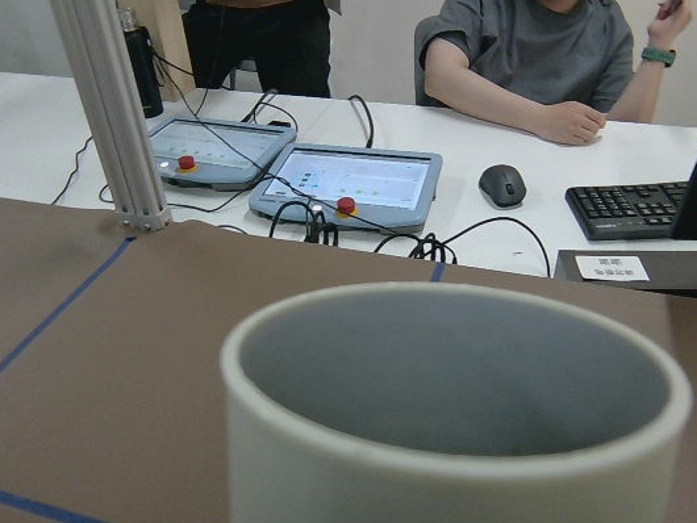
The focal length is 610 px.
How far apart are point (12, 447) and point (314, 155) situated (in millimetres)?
715

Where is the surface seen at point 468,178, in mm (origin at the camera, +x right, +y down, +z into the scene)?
(217, -150, 1086)

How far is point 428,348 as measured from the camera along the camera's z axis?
14.9 centimetres

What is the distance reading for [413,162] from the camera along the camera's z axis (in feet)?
3.538

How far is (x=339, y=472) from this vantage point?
8.6 centimetres

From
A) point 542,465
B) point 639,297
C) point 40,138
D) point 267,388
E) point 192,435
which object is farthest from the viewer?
point 40,138

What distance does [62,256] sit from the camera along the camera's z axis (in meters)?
0.786

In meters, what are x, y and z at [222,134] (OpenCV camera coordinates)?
(-0.250, -0.253, 1.219)

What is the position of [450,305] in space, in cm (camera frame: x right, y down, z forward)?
(2.5, 1.1, 14.6)

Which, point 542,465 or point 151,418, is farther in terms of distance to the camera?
point 151,418

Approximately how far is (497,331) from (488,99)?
118.5cm

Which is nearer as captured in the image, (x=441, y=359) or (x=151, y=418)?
(x=441, y=359)

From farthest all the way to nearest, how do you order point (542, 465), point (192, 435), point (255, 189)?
point (255, 189) → point (192, 435) → point (542, 465)

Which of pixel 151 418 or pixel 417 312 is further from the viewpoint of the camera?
pixel 151 418

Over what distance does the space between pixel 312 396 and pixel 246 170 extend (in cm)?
98.6

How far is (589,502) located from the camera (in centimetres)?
8.5

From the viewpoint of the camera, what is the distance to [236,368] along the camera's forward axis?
0.108 meters

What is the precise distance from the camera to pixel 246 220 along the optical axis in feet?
3.321

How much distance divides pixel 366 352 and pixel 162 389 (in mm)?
494

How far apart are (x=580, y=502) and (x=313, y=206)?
35.88 inches

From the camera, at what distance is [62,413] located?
58.0 cm

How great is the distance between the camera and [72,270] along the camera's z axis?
0.761 m

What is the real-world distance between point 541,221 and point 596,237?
0.090m
